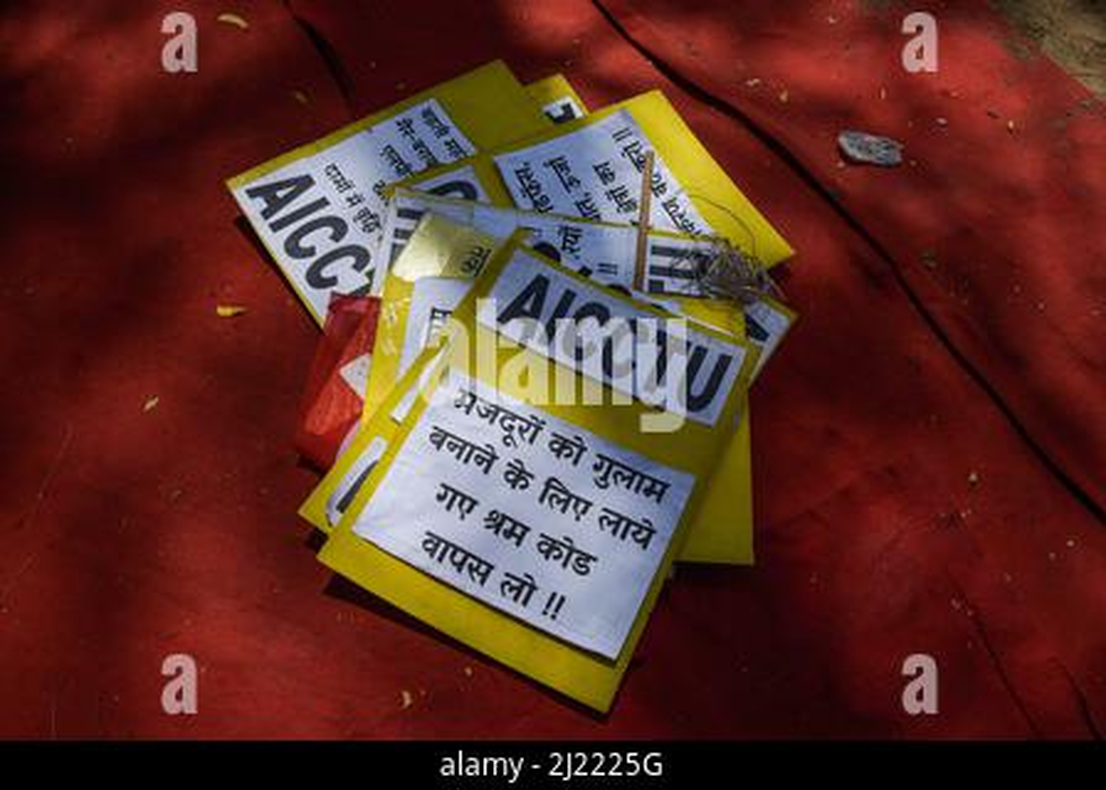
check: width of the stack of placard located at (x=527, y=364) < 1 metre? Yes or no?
Yes.
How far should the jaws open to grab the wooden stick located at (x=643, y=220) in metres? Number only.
0.01
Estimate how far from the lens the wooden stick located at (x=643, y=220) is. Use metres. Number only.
1.74
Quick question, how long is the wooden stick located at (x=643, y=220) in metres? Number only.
0.16
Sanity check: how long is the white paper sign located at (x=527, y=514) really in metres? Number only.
0.29
